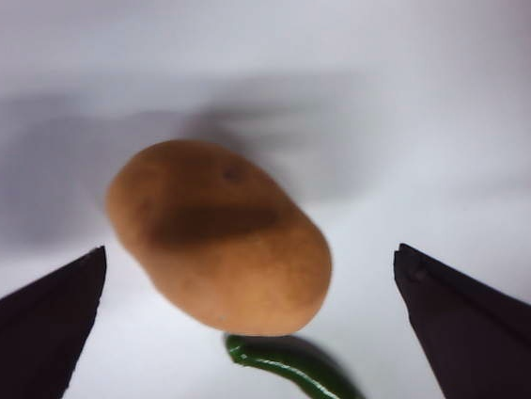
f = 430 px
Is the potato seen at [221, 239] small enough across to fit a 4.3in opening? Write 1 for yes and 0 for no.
1
